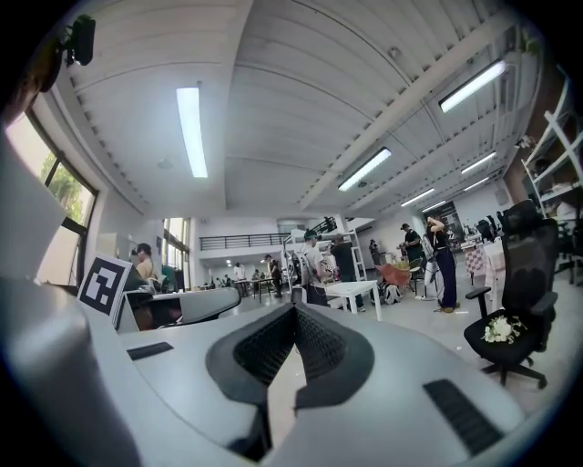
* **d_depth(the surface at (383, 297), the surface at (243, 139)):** 0.79 metres
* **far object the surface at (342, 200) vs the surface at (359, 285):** the surface at (342, 200)
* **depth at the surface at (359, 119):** 1.47 metres
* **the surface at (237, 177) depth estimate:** 2.27 metres
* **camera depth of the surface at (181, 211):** 2.48 metres
